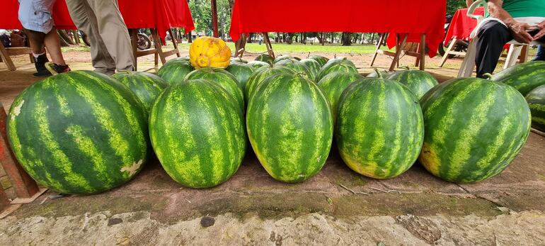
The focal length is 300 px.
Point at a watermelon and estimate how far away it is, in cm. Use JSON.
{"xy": [79, 132], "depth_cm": 64.4}
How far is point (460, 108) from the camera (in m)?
0.697
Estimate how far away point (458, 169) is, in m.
0.707
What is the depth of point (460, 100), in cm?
70.2
